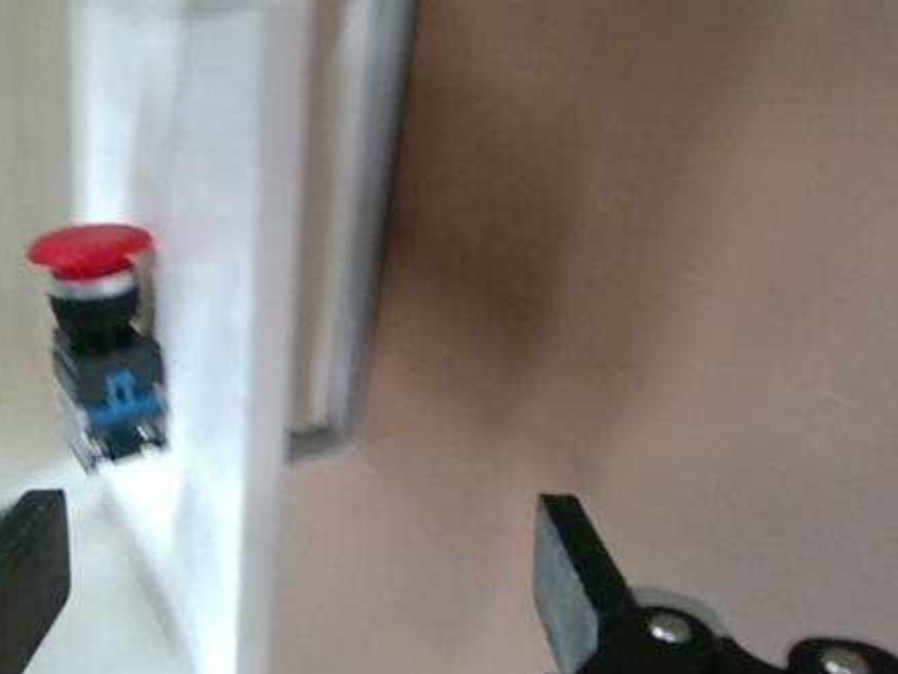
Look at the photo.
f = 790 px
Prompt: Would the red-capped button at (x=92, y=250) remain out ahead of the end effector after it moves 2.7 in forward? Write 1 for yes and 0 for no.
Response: 1

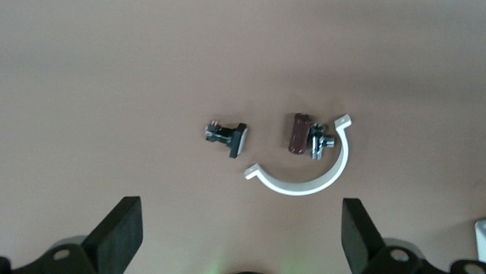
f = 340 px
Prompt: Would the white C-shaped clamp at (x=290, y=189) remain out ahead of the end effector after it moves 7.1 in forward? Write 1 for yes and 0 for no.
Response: 1

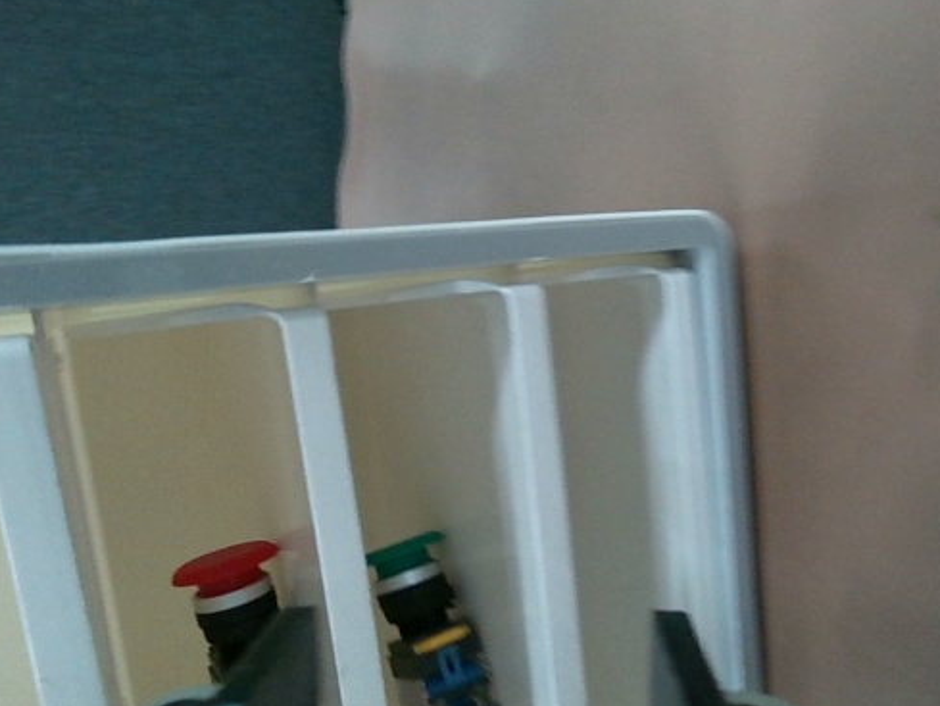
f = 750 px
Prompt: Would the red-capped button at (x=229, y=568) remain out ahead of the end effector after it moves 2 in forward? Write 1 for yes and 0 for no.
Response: 1

